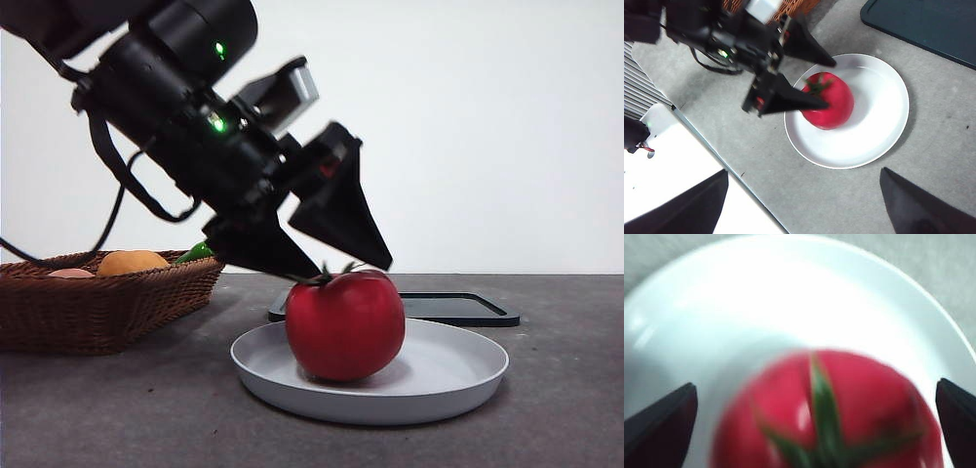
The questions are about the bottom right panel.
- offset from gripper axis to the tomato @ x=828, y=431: right 0 cm, down 1 cm
